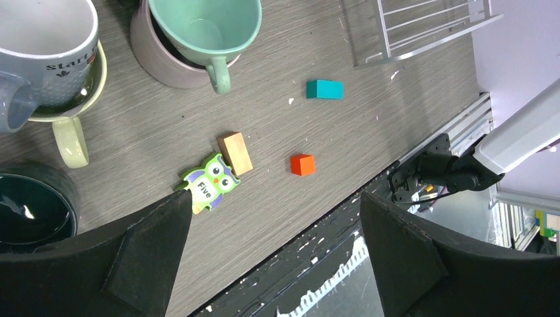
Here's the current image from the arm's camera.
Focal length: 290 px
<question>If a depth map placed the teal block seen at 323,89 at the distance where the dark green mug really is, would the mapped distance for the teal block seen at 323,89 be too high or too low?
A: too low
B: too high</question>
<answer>A</answer>
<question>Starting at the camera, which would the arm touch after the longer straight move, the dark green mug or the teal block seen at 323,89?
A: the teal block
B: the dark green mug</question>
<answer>A</answer>
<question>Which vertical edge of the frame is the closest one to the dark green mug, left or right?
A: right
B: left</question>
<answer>B</answer>
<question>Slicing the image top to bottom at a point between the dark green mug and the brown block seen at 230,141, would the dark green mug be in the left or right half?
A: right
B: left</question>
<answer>B</answer>
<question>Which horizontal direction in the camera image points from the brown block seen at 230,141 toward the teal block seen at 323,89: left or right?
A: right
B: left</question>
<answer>A</answer>
